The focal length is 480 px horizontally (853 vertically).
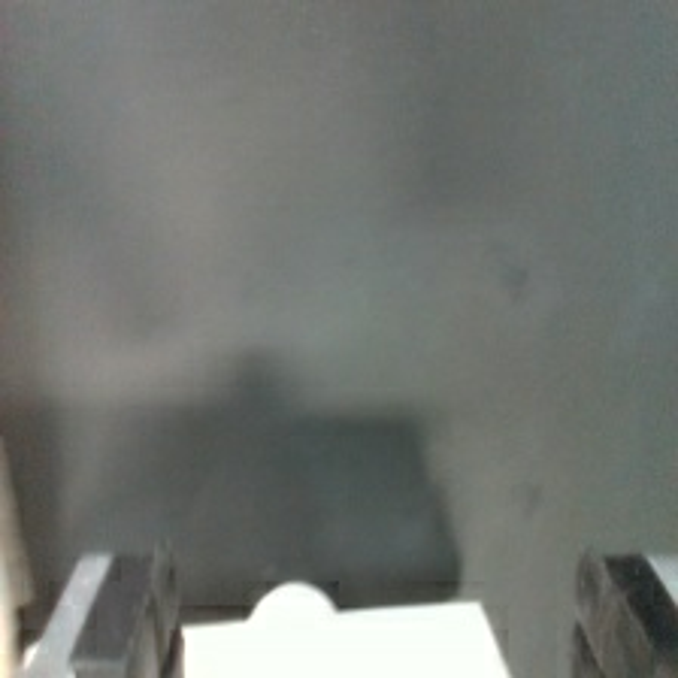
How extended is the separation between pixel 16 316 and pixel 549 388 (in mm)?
126

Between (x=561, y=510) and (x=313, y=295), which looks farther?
(x=561, y=510)

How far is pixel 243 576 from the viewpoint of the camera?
121 mm

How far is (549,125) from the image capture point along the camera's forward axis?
0.113 meters

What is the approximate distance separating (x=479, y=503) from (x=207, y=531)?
72 mm

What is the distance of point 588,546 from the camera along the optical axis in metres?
0.145

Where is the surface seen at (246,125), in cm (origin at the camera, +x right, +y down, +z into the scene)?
(-2.0, -2.4, 9.8)

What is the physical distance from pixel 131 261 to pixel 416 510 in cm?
7.8

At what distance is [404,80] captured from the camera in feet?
0.339

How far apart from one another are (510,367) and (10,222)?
11.4 centimetres

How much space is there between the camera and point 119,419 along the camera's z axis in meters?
0.105

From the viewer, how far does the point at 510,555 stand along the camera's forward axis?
139 millimetres

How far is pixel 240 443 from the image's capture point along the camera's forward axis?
0.113m

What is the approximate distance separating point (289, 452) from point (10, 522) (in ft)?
0.201

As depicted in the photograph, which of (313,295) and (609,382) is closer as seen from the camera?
(313,295)

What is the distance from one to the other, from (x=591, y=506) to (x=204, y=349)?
113mm

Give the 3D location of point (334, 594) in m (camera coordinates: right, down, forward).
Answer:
(-0.003, 0.039, 0.128)

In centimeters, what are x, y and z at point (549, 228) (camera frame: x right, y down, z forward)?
(5.1, -1.5, 11.9)

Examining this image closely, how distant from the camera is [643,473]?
14.4cm

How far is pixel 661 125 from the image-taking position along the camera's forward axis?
0.120 m
